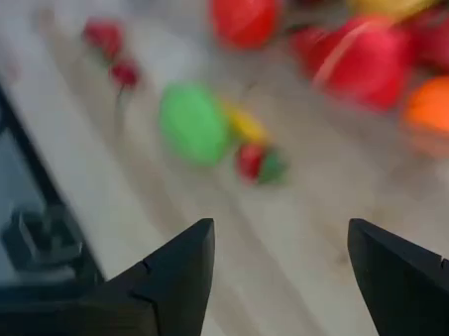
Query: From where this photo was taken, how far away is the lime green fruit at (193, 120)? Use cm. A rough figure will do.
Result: The camera is 23 centimetres from the lime green fruit at (193, 120).
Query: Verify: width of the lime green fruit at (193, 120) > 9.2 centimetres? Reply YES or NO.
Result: NO
